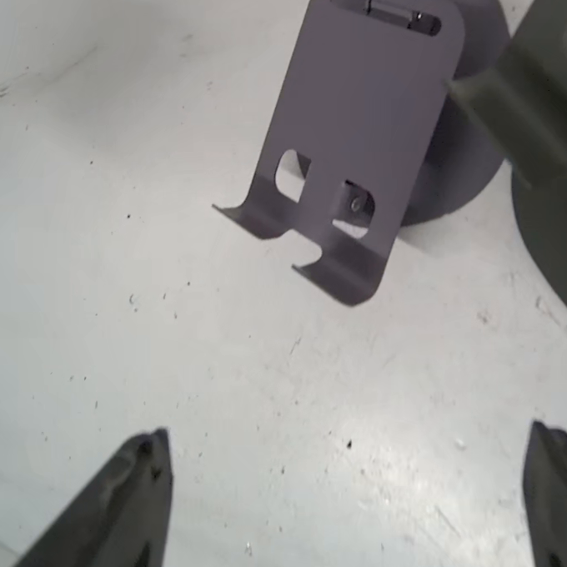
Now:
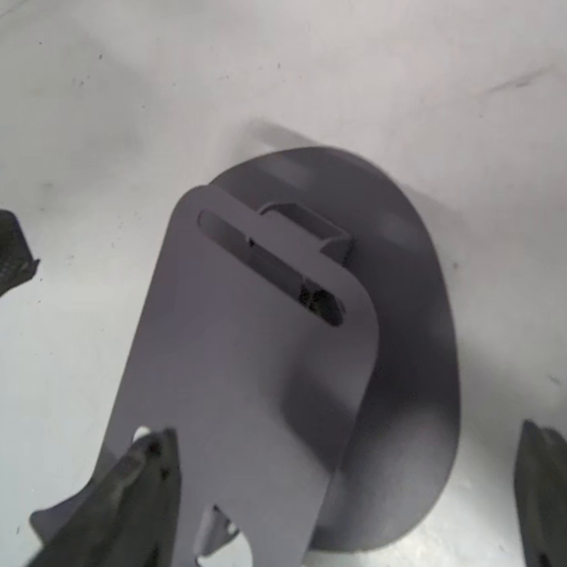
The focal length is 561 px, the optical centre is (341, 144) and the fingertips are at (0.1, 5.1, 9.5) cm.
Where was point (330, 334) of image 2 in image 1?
[430, 42]
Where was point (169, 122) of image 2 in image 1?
out of view
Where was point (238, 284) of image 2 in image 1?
[363, 31]
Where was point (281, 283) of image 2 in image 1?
[393, 21]
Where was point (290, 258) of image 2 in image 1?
[399, 4]
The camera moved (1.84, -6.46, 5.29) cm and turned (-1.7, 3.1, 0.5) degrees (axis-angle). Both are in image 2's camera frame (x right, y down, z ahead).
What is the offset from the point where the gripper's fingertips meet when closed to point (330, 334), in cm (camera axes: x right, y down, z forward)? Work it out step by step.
Match in image 1: (430, 42)
Lens distortion: small
With the camera's turn undone = (430, 42) rotated by (1.7, -3.1, -0.5) degrees = (399, 25)
Disparity in y = 25 - 334 = -309 px
Pixels from centre = 25 - 144 = -119 px
Depth = (focal length × move down - pixels from centre × move ahead) / disparity = (561 × (-6.46) - (-119) × 5.29) / (-309) = (-3624.06 - (-629.51)) / (-309) = -2994.55 / (-309) = 9.7 cm
Right of the camera ≈ -0.2 cm
Down from the camera ≈ 3.1 cm
Offset = (right, down, depth) - fingertips = (-0.2, 3.1, 9.7) - (0.1, 5.1, 9.5) = (-0.3, -2.0, 0.2) cm
Between the fingers? maybe
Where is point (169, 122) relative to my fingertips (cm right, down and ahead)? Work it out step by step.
Match in image 1: out of view, so can't triangulate
Depth ≈ 16.0 cm
Right of the camera = (x - centre x) × depth / focal length = (169 - 341) × 16.0 / 561 = -4.9 cm
Down from the camera = (y - centre y) × depth / focal length = (122 - 144) × 16.0 / 561 = -0.6 cm
Offset = (right, down, depth) - fingertips = (-4.9, -0.6, 16.0) - (0.1, 5.1, 9.5) = (-5.0, -5.7, 6.5) cm
Between the fingers? no
